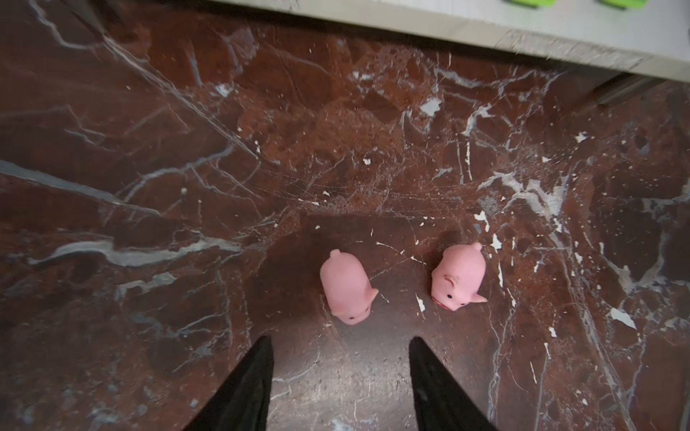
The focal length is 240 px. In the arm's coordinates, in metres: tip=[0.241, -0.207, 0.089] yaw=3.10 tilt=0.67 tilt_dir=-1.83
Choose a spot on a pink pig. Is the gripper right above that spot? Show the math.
Pink pig: at (350, 293)
Spot straight below the gripper: (321, 312)
Offset right in the image ≈ 0.016 m
Offset up in the image ≈ 0.015 m
Image right, in the arm's axes = (cos(yaw), sin(yaw)) = (cos(3.10), sin(3.10)) = (-0.999, 0.042)
Image up, in the arm's axes = (-sin(yaw), cos(yaw)) = (-0.042, -0.999)
Move = offset right × image right + offset up × image up = 0.016 × (-0.999, 0.042) + 0.015 × (-0.042, -0.999) = (-0.017, -0.014) m
Target = tip + move = (0.241, -0.207) + (-0.017, -0.014) = (0.224, -0.221) m
Distance to move = √((-0.017)² + (-0.014)²) = 0.022 m
Lined up (within 0.02 m)? 0.022 ≥ 0.02, so no
